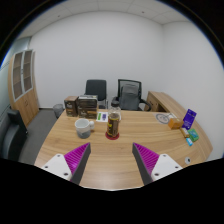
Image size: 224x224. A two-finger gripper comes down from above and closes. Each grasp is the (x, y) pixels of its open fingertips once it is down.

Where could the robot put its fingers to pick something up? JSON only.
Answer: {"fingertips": [[108, 106], [121, 107]]}

